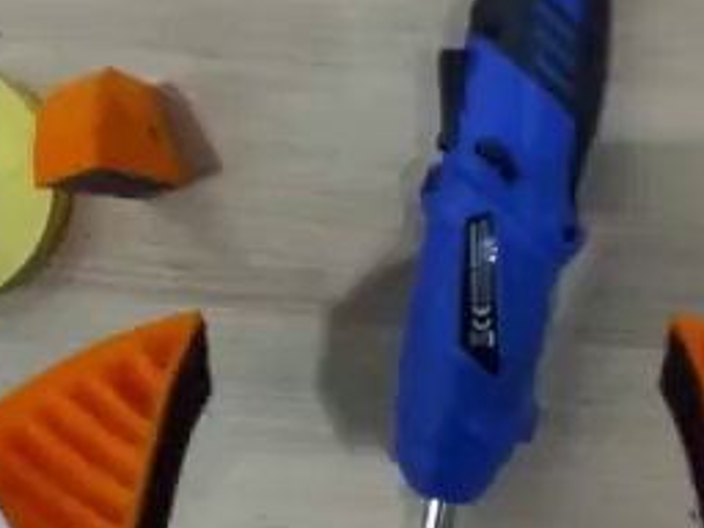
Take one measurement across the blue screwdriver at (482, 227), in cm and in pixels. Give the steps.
Real size ≈ 5.3 cm
Edge pixels: (426, 221), (582, 240)
Size in the image = √((582 − 426)² + (240 − 221)²) = 157 px
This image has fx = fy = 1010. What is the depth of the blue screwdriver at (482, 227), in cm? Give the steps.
Distance from the camera = focal length × real size / size in the image = 1010 × 5.3 / 157 = 34.1 cm
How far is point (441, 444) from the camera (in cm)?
32.8
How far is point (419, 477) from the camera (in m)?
0.34
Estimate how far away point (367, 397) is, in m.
0.37
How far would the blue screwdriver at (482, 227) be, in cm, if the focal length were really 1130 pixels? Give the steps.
Distance from the camera = focal length × real size / size in the image = 1130 × 5.3 / 157 = 38.1 cm
